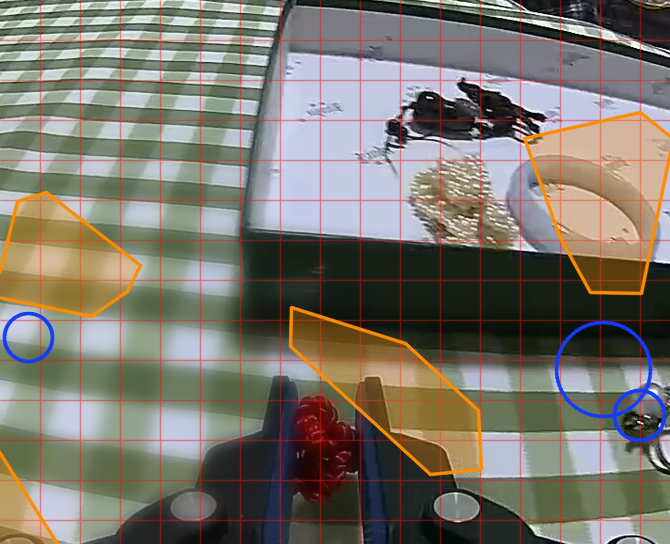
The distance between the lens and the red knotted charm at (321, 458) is twelve centimetres.
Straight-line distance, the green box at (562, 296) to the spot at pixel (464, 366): four centimetres.
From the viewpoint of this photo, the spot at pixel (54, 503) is twelve centimetres away.
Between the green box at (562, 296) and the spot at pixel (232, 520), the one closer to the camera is the spot at pixel (232, 520).
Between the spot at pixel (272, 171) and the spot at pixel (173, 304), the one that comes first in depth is the spot at pixel (173, 304).
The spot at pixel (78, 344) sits sixteen centimetres from the camera.
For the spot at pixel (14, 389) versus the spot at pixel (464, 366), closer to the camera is the spot at pixel (14, 389).
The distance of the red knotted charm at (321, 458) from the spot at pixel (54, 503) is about seven centimetres.
